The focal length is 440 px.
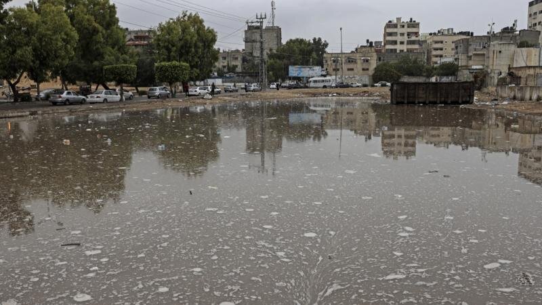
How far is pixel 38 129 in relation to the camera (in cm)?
1967

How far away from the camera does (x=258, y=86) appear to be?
252 ft

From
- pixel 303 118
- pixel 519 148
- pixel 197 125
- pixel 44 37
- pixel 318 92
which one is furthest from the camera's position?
pixel 318 92

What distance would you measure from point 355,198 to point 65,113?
27.6 m

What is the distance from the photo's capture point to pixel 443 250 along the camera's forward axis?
5.33m

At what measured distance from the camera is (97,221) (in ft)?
21.2

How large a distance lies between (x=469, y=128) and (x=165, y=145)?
12.3 metres

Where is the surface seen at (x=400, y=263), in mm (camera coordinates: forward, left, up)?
(4957, -1446, -1242)

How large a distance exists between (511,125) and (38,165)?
18300 millimetres

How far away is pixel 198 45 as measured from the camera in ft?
170

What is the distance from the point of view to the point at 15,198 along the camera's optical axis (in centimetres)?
784

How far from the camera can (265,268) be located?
4855 mm

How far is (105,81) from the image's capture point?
42531mm

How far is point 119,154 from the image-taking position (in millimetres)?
12406

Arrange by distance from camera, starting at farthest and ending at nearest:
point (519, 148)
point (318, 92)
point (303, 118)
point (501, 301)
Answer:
point (318, 92) → point (303, 118) → point (519, 148) → point (501, 301)

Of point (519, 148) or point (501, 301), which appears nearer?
point (501, 301)

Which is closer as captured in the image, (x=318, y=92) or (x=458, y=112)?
(x=458, y=112)

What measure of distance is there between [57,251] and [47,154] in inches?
315

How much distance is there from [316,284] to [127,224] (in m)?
3.11

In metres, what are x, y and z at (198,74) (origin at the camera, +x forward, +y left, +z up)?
(52.38, 8.50, 9.21)

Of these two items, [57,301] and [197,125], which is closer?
[57,301]

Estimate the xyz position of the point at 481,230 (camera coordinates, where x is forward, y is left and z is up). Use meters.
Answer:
(5.98, -2.83, -1.04)

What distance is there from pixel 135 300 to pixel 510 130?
17.2 meters
